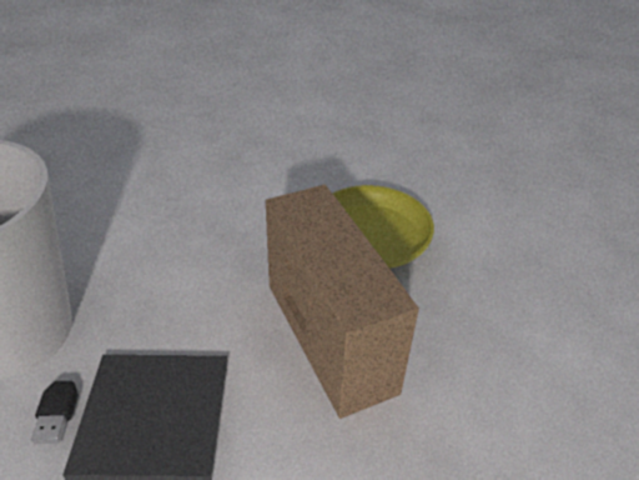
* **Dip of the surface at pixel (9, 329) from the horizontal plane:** 82 deg
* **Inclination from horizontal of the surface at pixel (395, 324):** 89 deg
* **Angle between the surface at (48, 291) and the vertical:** 8 deg
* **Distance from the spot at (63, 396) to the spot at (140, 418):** 4 cm
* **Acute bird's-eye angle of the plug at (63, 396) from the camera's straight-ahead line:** 4 deg
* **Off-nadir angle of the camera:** 48 deg
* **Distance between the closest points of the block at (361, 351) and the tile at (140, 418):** 4 cm
